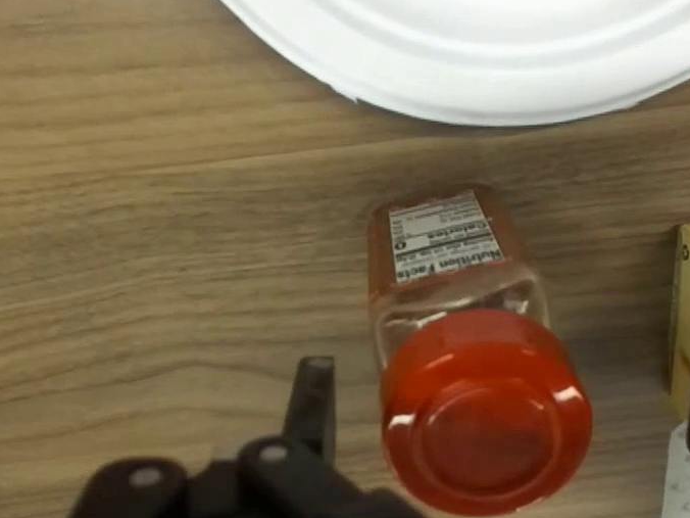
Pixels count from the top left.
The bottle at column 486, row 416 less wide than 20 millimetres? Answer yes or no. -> No.
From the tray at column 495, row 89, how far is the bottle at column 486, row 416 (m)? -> 0.104 metres.
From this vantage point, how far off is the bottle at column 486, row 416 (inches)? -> 5.8 inches.
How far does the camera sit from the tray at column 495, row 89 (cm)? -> 21.0 centimetres.
